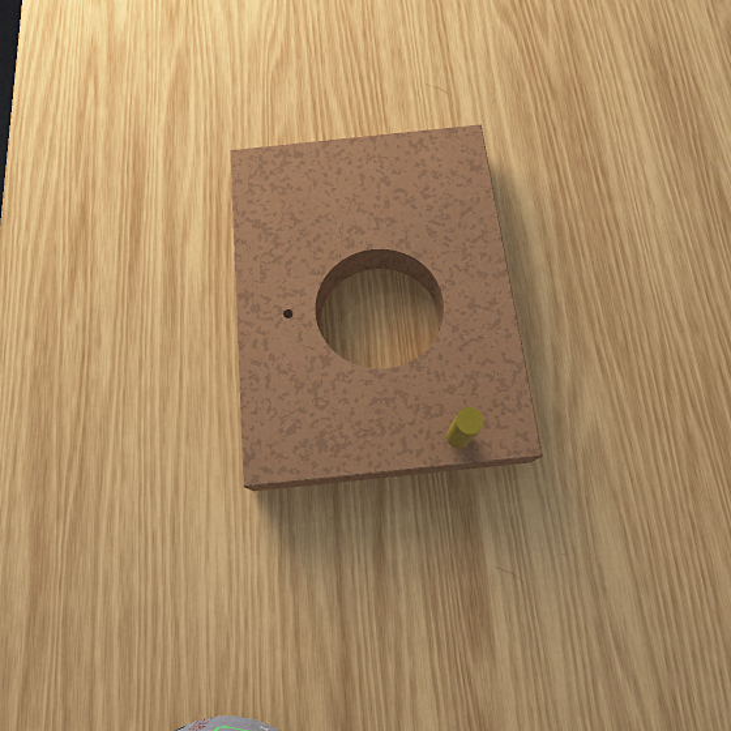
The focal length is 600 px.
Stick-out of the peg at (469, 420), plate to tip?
~32 mm
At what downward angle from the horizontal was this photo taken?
~73°
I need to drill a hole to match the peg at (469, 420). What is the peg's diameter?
~10 mm
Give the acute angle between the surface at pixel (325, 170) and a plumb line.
~90°
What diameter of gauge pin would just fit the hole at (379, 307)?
~55 mm
